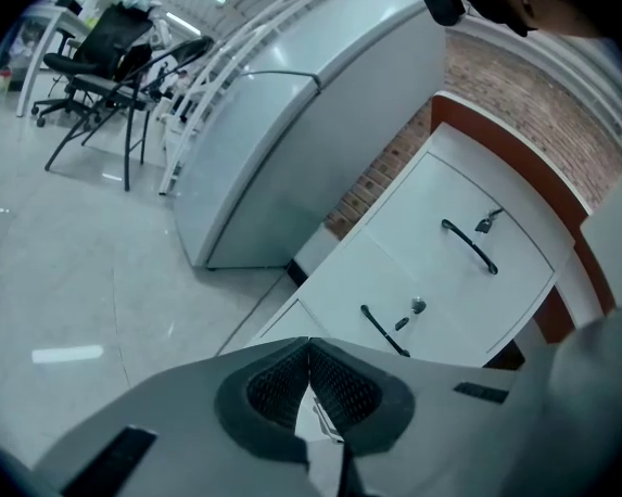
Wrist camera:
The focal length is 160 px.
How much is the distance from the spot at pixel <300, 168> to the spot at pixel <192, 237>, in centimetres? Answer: 41.0 cm
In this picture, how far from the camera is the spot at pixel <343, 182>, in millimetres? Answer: 706 mm
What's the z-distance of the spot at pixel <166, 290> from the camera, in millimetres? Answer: 370 mm
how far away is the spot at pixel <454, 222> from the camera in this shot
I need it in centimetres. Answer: 20.4 cm
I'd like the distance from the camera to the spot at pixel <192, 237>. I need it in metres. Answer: 0.465 m
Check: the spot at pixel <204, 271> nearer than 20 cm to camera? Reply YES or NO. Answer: NO
